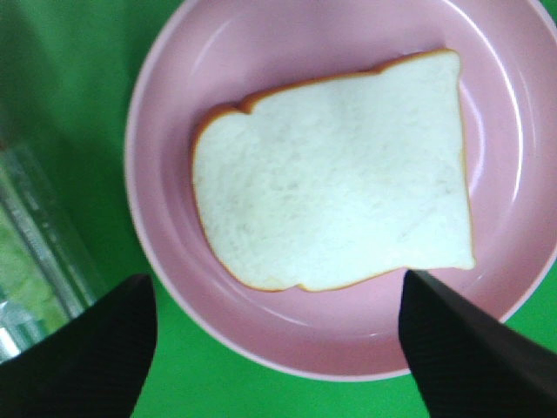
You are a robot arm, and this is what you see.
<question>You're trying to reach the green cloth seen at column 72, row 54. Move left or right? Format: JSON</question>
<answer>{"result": "left"}</answer>
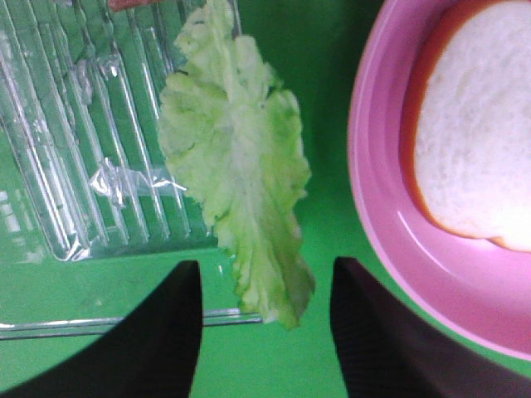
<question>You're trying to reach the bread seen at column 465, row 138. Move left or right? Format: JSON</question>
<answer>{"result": "right"}</answer>
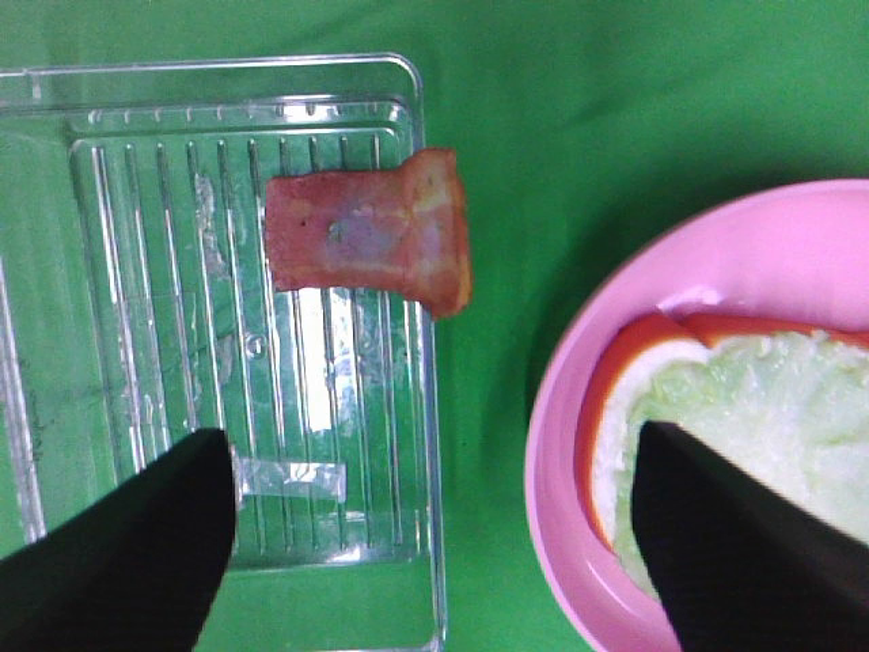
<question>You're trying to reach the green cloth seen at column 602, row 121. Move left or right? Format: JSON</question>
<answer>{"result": "right"}</answer>
